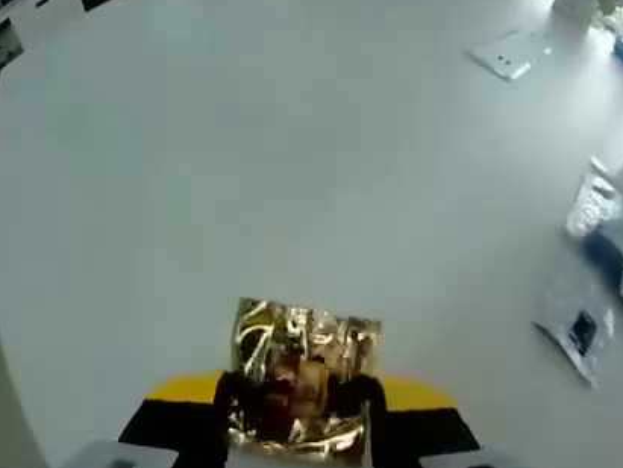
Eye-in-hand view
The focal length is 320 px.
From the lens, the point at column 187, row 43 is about 251 mm away.
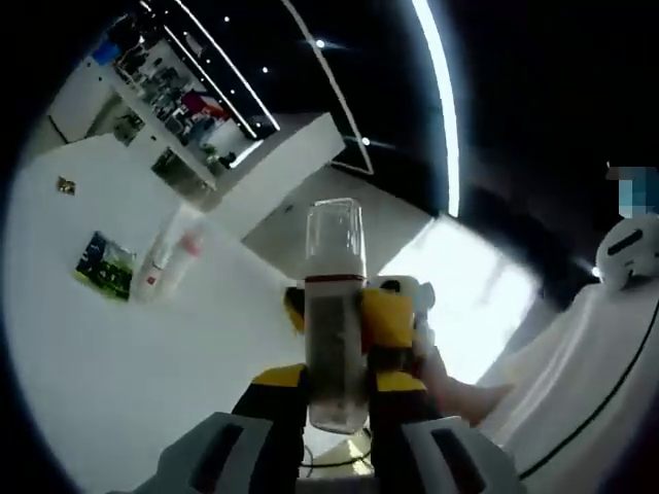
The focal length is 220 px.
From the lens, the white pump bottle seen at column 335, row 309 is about 96 mm away.
